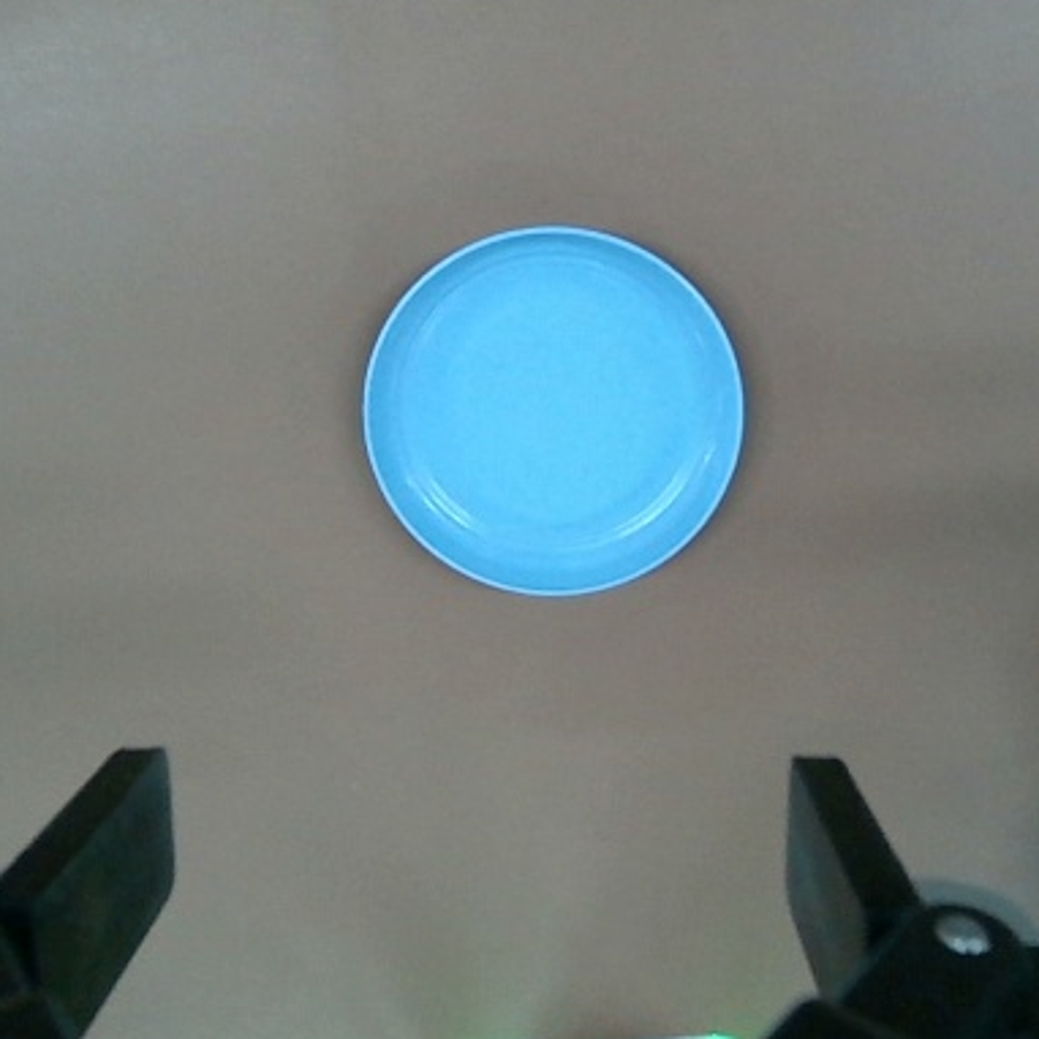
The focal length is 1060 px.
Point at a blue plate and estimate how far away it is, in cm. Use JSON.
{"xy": [556, 401], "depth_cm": 56.8}
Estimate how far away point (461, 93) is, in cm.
54.1
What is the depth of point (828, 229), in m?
0.553
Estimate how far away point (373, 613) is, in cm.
60.2
